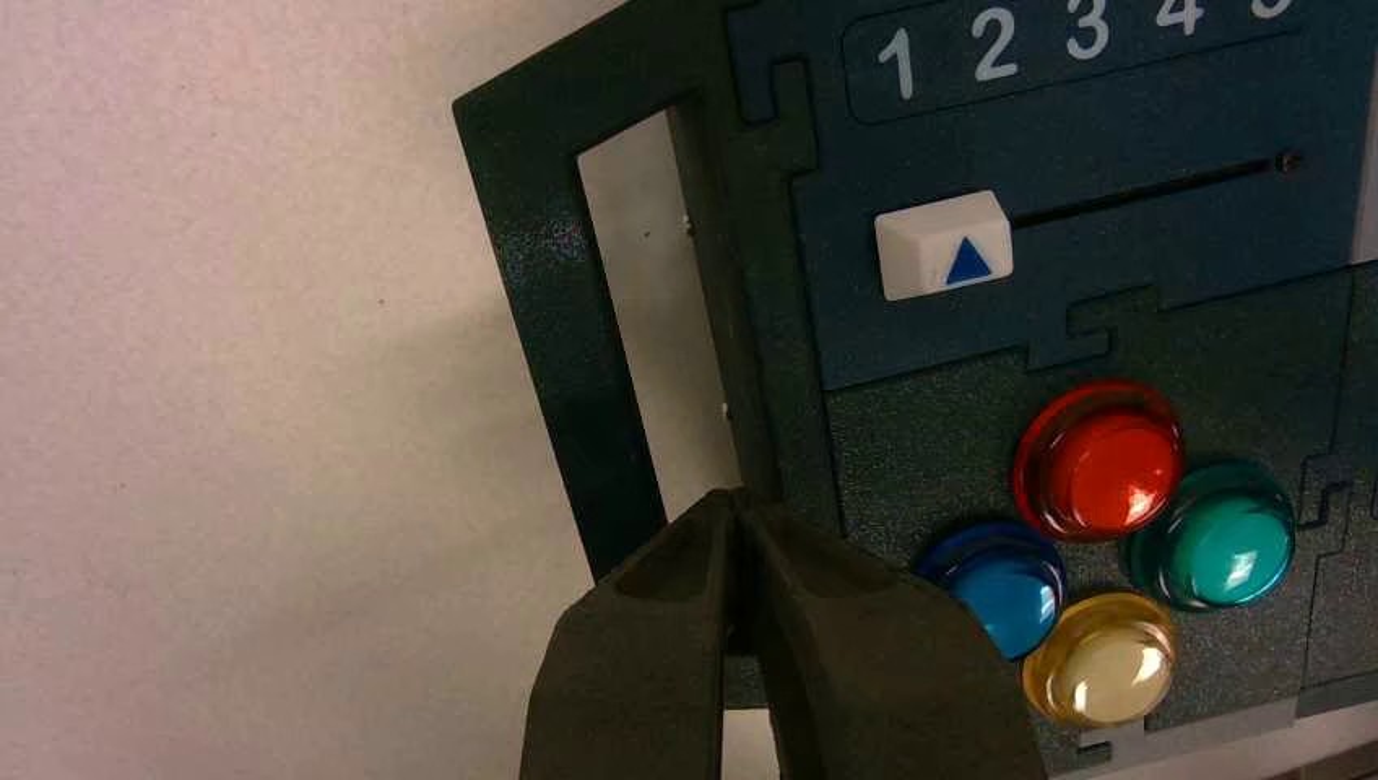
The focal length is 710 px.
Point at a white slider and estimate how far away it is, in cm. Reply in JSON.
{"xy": [943, 247], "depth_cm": 10.8}
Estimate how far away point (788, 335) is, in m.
0.118
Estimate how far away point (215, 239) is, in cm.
19.1
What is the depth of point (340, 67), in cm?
18.3
